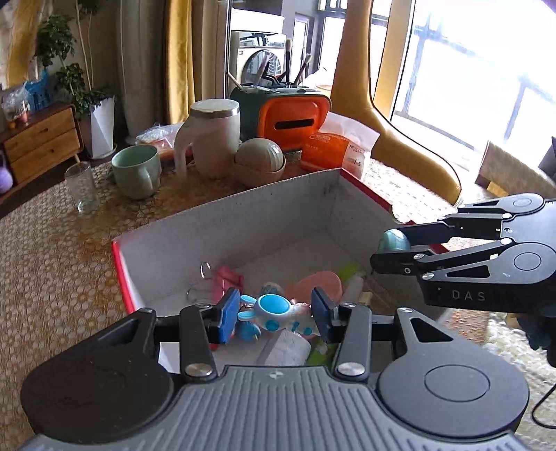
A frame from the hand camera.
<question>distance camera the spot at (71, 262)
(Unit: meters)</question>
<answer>0.296 m.</answer>
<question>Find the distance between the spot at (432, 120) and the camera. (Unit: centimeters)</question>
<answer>Looks like 210.4 cm.</answer>
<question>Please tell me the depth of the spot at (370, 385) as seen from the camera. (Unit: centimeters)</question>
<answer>5.3 cm, roughly.</answer>
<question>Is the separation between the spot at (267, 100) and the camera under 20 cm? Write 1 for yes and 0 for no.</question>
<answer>0</answer>
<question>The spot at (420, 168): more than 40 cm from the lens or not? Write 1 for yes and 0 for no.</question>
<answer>1</answer>
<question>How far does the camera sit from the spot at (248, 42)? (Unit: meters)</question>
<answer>Close to 1.526 m.</answer>
